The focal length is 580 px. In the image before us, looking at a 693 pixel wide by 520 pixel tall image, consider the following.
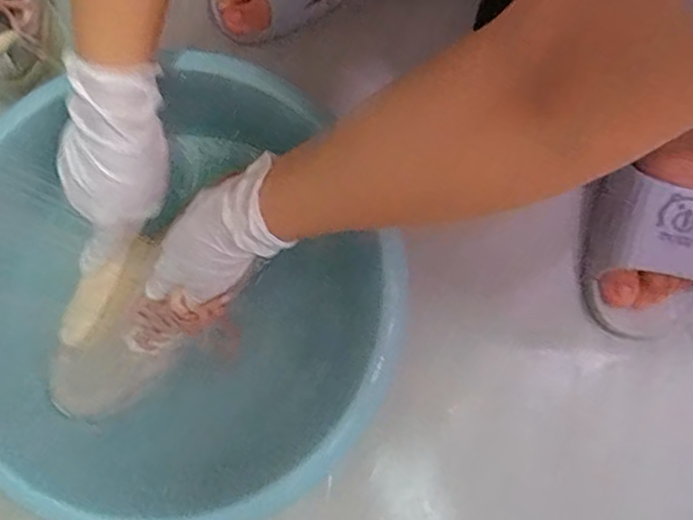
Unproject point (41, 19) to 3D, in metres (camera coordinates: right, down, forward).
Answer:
(-0.265, -0.209, 0.461)

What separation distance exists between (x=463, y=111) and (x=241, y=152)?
0.931 feet

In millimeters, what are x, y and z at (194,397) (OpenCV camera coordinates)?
(-127, 113, 474)

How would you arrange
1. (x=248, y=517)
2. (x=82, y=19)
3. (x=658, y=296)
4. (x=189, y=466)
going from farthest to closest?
(x=658, y=296) → (x=189, y=466) → (x=248, y=517) → (x=82, y=19)

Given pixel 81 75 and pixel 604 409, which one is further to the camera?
pixel 604 409

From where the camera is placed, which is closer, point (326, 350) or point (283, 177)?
point (283, 177)

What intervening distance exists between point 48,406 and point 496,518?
0.382 m

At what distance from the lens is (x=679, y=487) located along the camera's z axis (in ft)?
1.780

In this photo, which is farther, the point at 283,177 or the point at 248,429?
the point at 248,429

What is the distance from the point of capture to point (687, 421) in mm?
546

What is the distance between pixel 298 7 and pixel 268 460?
39.7 cm

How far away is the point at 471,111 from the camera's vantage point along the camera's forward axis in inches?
10.52

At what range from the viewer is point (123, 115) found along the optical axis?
349 mm

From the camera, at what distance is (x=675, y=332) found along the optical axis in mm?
546

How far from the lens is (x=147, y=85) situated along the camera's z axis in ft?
1.149

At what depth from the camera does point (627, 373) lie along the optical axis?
1.794 feet

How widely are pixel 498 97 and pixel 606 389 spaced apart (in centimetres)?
37.6

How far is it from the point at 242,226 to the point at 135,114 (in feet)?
0.330

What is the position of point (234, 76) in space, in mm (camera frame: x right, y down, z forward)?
(-90, -146, 443)

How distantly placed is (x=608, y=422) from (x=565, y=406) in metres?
0.036

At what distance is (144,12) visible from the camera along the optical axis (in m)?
0.330

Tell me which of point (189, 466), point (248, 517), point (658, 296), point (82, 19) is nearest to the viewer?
point (82, 19)

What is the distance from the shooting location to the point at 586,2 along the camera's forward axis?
223mm
